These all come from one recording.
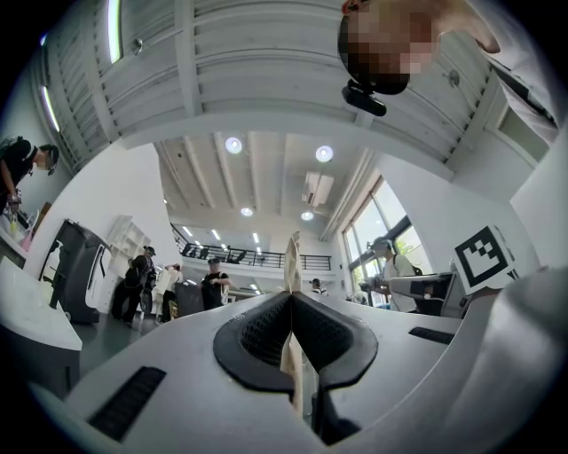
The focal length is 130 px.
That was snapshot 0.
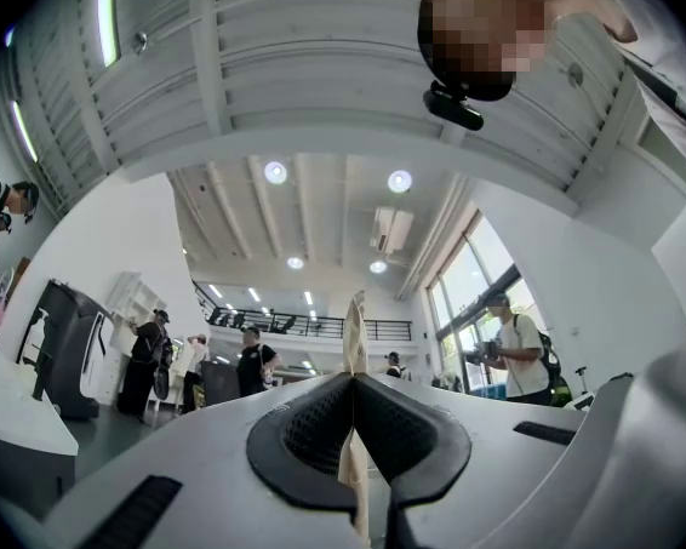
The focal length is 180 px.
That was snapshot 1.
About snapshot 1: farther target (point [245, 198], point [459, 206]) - Point [245, 198]
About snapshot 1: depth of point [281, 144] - 1.2 m
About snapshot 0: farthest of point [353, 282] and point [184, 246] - Point [184, 246]
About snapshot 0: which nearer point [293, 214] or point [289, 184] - Point [289, 184]
